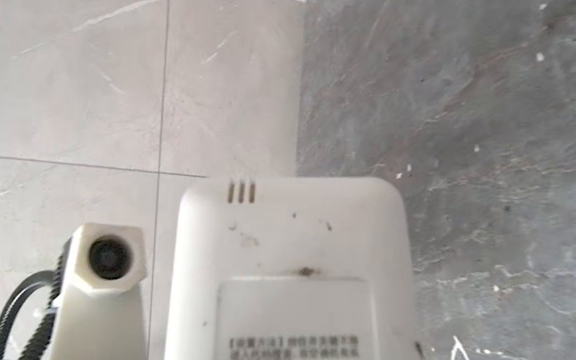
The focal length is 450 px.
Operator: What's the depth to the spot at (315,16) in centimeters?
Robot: 58.0 centimetres.
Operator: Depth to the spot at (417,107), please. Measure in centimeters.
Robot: 33.7 centimetres.
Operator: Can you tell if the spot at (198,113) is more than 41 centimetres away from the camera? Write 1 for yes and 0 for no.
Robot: 1
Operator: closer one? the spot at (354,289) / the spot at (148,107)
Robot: The spot at (354,289).
